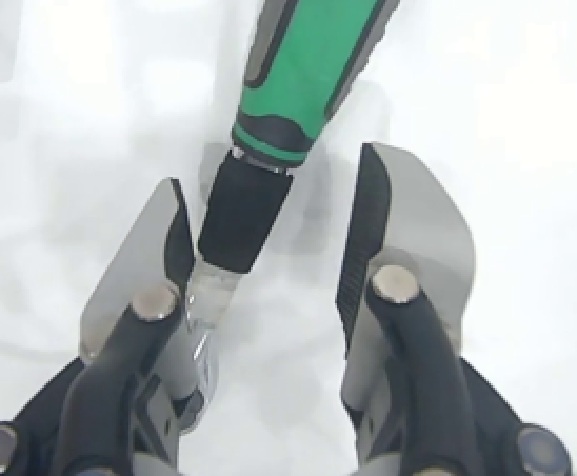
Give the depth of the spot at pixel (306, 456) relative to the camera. 207 millimetres
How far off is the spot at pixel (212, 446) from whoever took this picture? 204 millimetres
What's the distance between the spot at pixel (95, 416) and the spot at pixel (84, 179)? 98 millimetres
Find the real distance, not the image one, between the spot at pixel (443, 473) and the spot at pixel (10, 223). 152 millimetres
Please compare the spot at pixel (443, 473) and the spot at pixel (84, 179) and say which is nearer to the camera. The spot at pixel (443, 473)
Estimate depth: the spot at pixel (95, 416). 73 millimetres
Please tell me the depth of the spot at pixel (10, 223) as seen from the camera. 160 millimetres
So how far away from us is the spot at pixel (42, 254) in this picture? 167 millimetres
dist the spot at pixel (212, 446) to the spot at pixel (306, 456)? 38 millimetres
